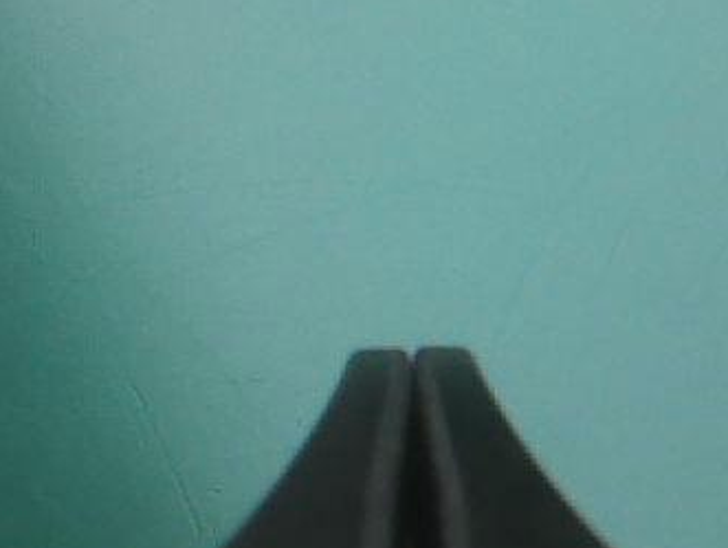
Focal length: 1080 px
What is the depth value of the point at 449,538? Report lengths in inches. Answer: 3.3 in.
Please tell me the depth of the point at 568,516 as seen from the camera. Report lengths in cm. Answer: The point at 568,516 sits about 8.6 cm away.
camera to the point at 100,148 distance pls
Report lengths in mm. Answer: Depth: 494 mm.
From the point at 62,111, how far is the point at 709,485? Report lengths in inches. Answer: It's about 12.7 in.
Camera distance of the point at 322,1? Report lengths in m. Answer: The camera is 0.518 m from the point at 322,1.
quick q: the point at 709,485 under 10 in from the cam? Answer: no
